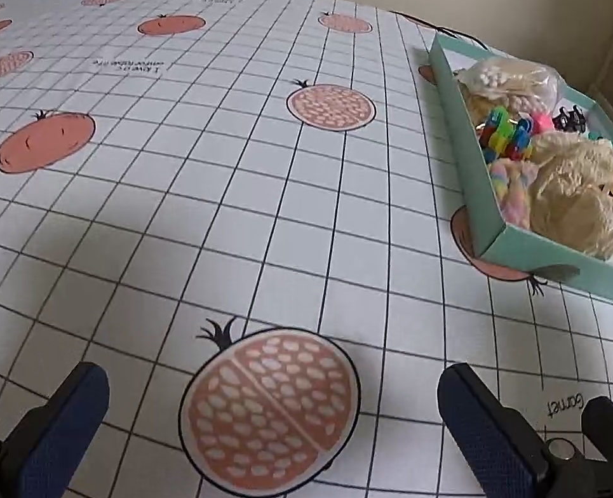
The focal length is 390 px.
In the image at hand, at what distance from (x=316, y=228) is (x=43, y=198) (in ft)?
0.486

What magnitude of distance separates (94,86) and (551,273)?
0.338m

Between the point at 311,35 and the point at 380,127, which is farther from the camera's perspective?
the point at 311,35

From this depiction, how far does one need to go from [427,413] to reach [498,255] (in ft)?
0.315

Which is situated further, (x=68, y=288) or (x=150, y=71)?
(x=150, y=71)

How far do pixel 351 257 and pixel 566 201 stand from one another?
0.153 m

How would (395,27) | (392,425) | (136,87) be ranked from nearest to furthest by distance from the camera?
(392,425) → (136,87) → (395,27)

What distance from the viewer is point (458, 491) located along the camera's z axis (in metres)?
0.123

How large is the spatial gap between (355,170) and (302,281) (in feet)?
0.289

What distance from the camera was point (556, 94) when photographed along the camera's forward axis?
0.259 meters

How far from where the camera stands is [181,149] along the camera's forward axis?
21.4 cm

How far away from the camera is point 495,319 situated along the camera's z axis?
0.582 ft

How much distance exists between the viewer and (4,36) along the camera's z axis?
0.314 metres

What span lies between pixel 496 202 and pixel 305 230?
3.95 inches

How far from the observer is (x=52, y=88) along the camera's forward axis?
0.243 meters

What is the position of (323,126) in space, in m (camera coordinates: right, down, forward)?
(0.012, -0.081, 0.252)

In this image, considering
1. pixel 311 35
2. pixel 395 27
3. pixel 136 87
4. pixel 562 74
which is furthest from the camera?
pixel 562 74

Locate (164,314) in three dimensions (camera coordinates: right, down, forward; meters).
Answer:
(-0.057, 0.027, 0.149)

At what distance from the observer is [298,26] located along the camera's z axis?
14.78 inches

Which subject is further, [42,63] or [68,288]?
[42,63]

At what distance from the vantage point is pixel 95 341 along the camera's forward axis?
0.444 feet

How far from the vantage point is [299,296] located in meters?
0.166

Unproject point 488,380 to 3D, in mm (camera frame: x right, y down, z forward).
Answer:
(83, 58, 156)
